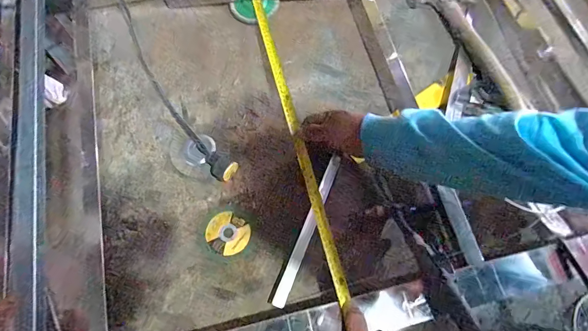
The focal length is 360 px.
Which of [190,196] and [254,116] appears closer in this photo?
[190,196]

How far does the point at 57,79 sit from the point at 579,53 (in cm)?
90.4

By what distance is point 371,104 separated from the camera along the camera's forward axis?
0.645 metres

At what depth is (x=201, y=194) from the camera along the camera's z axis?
1.896ft

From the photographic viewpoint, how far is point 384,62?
0.675 m

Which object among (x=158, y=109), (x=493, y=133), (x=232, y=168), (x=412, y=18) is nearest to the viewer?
(x=493, y=133)

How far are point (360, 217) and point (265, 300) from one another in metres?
0.191

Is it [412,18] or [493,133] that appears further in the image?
[412,18]

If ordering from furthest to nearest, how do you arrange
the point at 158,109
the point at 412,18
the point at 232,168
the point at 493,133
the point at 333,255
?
1. the point at 412,18
2. the point at 158,109
3. the point at 232,168
4. the point at 333,255
5. the point at 493,133

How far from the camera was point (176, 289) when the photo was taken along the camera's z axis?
52.5cm

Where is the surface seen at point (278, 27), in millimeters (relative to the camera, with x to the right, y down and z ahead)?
(-30, -265, 692)

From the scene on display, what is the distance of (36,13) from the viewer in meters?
0.624

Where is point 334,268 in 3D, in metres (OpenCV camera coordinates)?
(0.055, 0.139, 0.486)

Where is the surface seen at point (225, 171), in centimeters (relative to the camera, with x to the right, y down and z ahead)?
(-10.7, 0.9, 56.0)

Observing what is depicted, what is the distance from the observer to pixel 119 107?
629 mm

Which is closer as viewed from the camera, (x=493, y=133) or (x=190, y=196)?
(x=493, y=133)

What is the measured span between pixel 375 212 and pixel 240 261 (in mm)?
224

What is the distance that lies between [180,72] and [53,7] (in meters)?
0.257

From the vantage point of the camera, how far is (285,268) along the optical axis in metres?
0.525

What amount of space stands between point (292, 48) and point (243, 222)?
0.343m

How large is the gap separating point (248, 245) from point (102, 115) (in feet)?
1.125

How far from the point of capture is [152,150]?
60.5 centimetres

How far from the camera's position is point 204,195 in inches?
22.73
